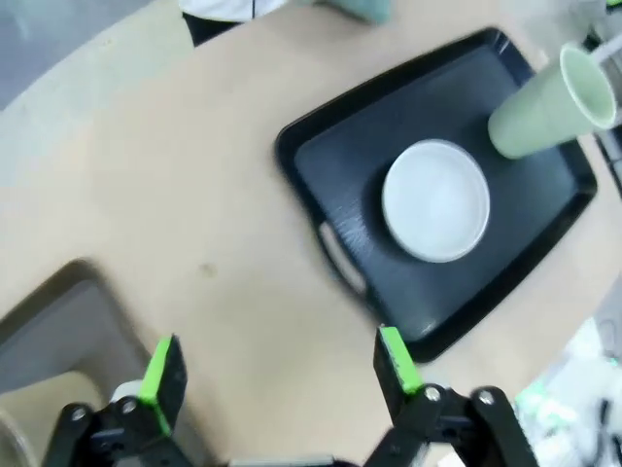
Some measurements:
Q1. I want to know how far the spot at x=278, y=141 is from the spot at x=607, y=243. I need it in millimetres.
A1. 523 mm or so.

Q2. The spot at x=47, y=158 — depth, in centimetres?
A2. Depth: 35 cm.

